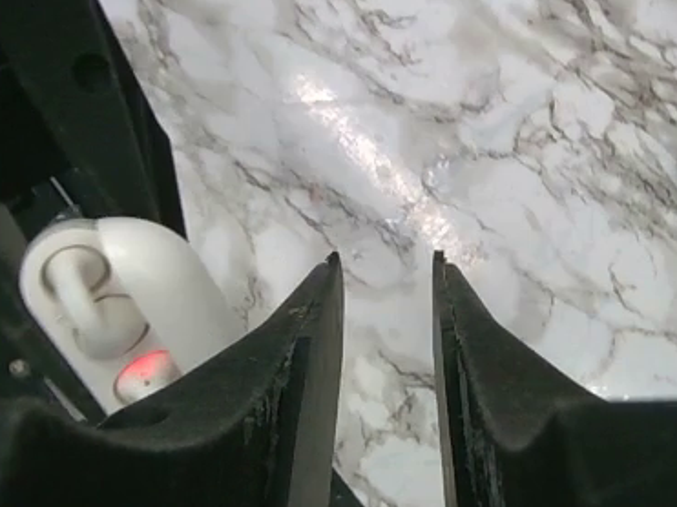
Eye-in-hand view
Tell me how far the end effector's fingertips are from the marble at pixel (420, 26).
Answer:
352mm
